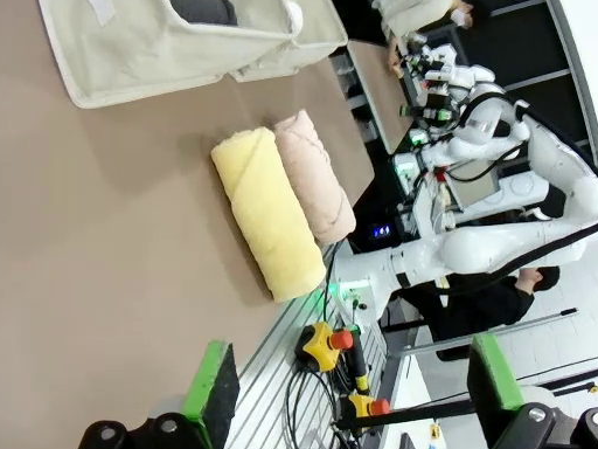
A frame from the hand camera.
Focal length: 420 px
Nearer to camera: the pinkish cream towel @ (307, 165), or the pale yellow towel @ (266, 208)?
pale yellow towel

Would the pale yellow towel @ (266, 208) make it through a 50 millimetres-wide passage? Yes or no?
no

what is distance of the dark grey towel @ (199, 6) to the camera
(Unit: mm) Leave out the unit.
412

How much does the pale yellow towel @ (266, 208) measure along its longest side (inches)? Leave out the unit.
8.3

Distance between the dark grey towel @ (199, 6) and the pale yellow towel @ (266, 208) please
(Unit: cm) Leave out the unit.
25.1

